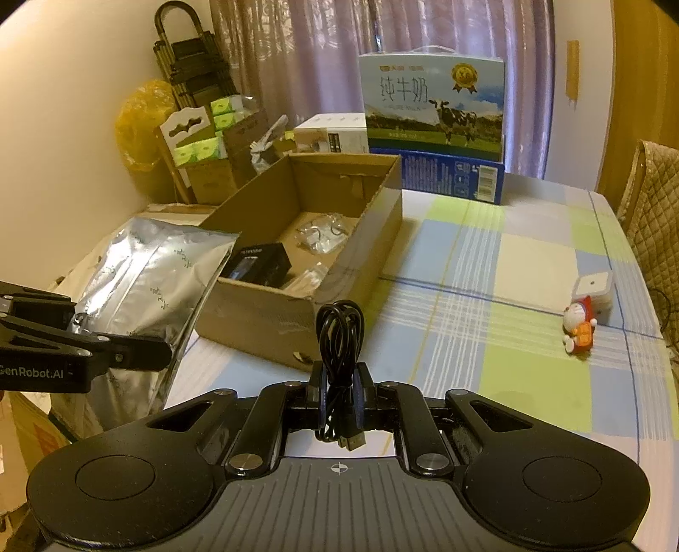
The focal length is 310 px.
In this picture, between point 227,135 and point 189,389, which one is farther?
point 227,135

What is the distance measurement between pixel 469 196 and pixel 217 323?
518 mm

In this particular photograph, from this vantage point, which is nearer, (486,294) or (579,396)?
(579,396)

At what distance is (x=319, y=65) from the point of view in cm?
130.9

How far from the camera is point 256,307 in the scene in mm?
304

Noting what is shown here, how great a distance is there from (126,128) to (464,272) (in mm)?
1554

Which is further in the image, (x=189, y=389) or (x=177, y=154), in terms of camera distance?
(x=177, y=154)

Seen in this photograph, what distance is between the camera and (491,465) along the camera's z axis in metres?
0.049

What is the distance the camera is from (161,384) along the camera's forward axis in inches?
6.55

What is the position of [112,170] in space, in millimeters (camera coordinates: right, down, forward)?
(-1125, -613, 1210)

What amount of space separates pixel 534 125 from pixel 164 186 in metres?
1.813

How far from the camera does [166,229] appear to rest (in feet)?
0.628

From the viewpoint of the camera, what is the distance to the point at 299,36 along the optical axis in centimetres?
122.0

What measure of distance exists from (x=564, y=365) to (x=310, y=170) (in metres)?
0.504

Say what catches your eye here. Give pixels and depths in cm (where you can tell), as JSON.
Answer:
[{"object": "black cable", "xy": [340, 331]}, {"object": "desk", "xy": [531, 382], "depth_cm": 30.4}, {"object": "toy", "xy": [579, 329], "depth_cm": 30.1}]

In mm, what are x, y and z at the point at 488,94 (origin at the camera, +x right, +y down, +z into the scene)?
(261, -343, 425)

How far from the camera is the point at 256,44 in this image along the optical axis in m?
1.312

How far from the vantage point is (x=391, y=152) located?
1.948 ft
